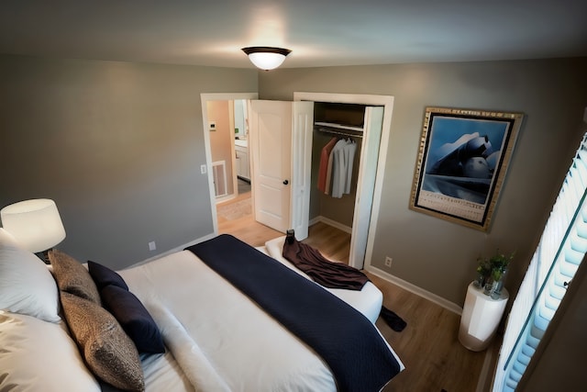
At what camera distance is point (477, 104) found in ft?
7.22

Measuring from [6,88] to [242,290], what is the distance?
242 cm

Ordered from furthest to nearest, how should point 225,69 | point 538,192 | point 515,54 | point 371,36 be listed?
point 225,69 → point 538,192 → point 515,54 → point 371,36

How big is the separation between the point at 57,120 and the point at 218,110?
256cm

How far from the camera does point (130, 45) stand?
162 centimetres

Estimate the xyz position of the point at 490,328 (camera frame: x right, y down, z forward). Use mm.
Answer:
(1577, 1059, 2186)

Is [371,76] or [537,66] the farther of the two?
[371,76]

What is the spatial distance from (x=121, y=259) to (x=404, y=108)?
3411mm

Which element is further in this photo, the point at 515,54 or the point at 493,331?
the point at 493,331

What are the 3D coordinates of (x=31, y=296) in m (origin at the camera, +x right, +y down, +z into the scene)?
(-1.21, 0.46, 1.26)

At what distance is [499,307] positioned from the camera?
212cm

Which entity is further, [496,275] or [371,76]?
[371,76]

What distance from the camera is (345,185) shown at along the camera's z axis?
3.74m

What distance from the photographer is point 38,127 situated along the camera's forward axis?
232 centimetres

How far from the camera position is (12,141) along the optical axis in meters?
2.23

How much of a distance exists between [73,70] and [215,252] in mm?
2031

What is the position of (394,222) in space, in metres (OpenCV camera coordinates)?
(1.09, 0.29, 2.93)

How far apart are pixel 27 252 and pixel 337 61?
251cm

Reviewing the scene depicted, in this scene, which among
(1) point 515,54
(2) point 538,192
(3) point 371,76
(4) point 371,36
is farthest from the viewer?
(3) point 371,76

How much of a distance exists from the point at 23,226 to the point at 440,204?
3.29 m

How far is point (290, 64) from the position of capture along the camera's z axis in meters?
2.75

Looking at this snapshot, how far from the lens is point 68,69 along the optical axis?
2.37 metres

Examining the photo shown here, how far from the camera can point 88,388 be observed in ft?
3.52
